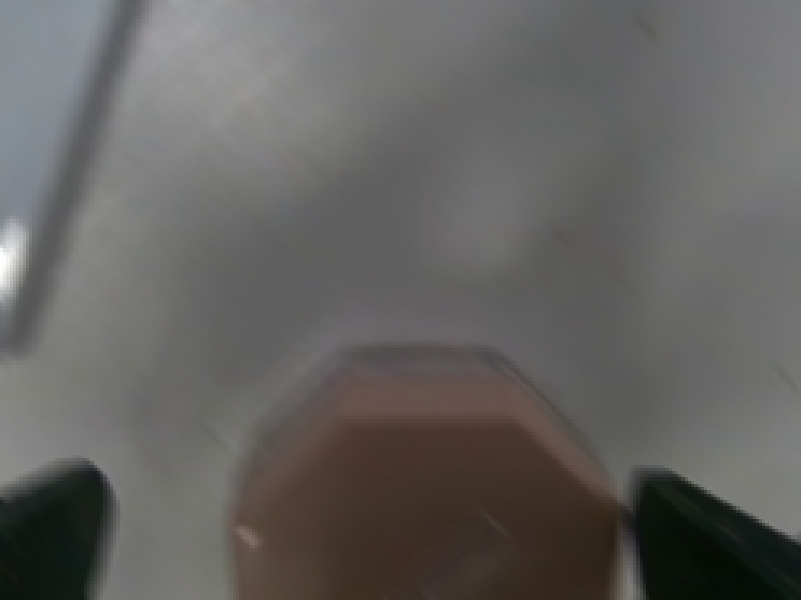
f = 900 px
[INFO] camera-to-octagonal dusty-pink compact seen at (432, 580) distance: 14.2 cm.
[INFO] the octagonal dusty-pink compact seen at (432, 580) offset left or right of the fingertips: Right: 1.0 cm.
